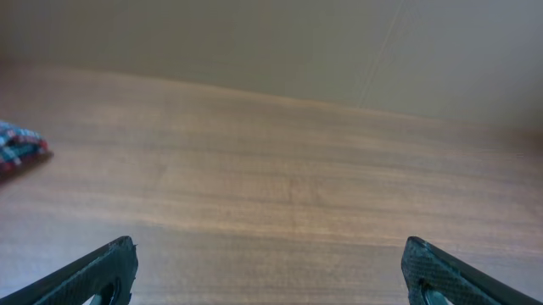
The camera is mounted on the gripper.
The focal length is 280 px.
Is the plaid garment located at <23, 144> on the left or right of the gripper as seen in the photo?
left
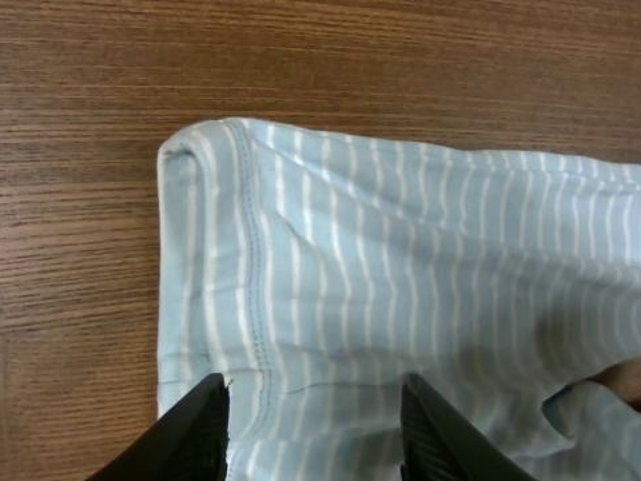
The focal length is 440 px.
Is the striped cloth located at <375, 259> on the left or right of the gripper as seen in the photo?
right
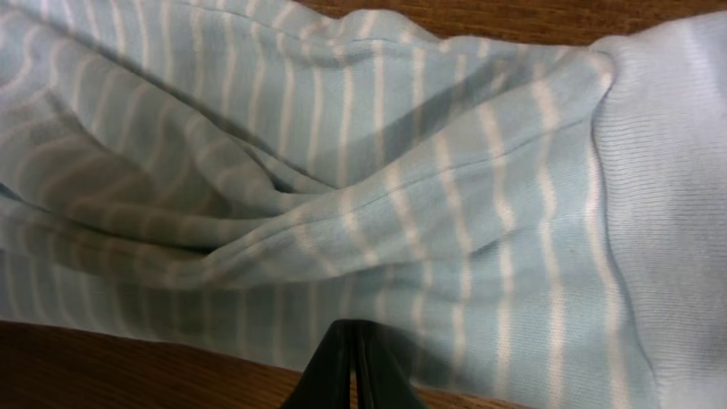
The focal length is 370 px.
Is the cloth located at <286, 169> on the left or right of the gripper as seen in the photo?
left
